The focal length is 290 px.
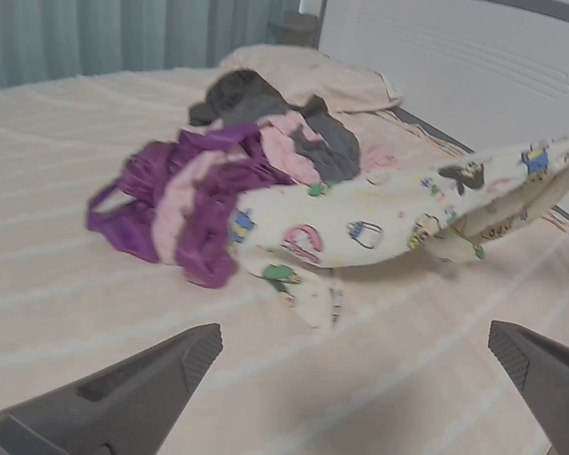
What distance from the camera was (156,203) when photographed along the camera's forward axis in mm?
395

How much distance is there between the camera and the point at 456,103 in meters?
0.644

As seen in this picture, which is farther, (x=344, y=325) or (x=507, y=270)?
(x=507, y=270)

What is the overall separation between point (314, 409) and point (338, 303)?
123 millimetres

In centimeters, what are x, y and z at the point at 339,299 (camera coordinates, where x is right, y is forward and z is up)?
(6.2, 33.4, -8.5)

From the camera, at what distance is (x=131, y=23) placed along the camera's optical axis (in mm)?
1081

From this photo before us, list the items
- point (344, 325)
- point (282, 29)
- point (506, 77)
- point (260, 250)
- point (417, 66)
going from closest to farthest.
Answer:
point (344, 325) < point (260, 250) < point (506, 77) < point (417, 66) < point (282, 29)

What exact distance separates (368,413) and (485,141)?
0.691m

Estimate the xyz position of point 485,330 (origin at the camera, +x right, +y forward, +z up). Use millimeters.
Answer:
(239, 295, -138)

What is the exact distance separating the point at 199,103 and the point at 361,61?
0.687m

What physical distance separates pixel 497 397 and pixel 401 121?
0.814m

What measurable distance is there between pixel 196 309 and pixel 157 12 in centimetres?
139.0

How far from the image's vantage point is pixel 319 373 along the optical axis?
0.268m

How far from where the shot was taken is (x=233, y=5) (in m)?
1.240

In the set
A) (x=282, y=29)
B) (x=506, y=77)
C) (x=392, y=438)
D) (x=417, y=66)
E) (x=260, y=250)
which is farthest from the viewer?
(x=282, y=29)

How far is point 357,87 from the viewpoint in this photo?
31.44 inches

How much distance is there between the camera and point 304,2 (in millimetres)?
1269

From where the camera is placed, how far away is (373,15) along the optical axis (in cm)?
83.4

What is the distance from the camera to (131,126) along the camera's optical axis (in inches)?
24.72

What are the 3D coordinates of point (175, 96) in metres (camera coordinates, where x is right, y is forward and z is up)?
(-0.333, 0.792, 0.368)

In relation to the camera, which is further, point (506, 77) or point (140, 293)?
point (506, 77)

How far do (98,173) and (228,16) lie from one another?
1252 mm

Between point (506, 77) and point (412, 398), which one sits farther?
point (506, 77)
